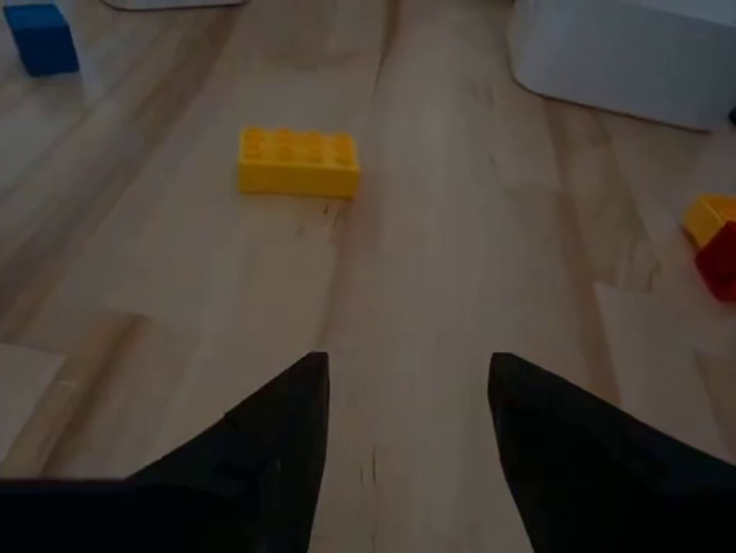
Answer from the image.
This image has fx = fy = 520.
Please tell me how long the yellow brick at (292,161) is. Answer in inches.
It measures roughly 2.5 in.
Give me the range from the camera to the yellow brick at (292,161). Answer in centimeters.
It's about 27.1 cm away.
